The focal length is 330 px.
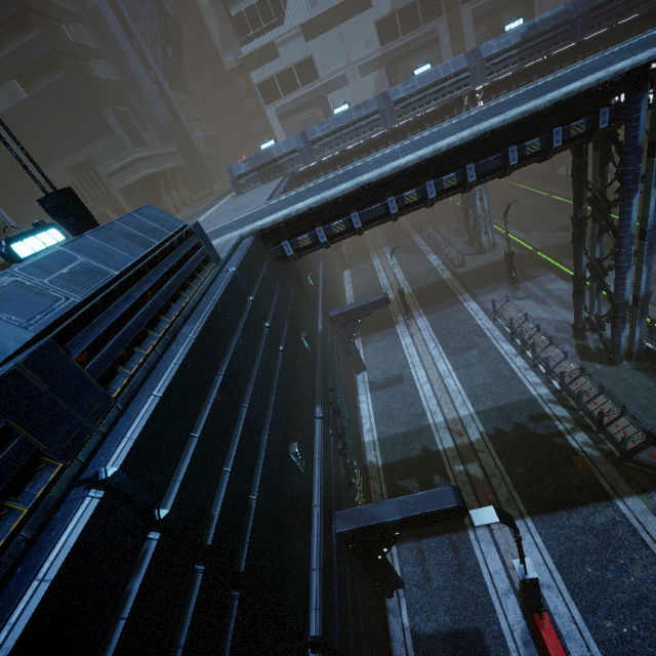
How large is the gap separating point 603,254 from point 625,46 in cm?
778

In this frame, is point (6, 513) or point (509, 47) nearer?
point (6, 513)

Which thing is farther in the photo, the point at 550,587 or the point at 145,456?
the point at 550,587

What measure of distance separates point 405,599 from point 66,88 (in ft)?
140

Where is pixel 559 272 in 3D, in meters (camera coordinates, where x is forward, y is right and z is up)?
(23.97, 16.89, 4.08)

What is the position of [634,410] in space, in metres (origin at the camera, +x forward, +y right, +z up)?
(13.43, 12.57, -3.38)

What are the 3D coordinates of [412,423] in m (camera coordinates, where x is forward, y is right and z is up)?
(17.09, 4.41, -4.99)

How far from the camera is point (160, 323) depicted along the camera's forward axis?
596cm

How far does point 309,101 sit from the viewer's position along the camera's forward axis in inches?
1688

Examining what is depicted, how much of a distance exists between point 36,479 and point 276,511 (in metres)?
4.76

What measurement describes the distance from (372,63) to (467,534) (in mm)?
49788

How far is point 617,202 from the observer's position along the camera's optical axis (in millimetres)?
13211

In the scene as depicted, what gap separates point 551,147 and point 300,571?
13.9 m

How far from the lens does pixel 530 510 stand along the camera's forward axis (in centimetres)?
1206

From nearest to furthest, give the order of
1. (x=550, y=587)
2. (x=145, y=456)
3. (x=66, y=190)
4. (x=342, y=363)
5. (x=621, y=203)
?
1. (x=145, y=456)
2. (x=66, y=190)
3. (x=550, y=587)
4. (x=621, y=203)
5. (x=342, y=363)

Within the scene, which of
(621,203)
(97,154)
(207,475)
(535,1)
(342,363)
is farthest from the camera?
(535,1)

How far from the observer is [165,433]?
15.0ft

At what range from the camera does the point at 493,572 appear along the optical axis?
1107 cm

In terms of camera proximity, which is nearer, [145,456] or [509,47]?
[145,456]

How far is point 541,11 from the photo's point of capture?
38.5m

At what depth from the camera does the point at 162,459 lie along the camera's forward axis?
4367 mm

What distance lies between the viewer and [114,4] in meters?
33.3

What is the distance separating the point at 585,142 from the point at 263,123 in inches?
2255
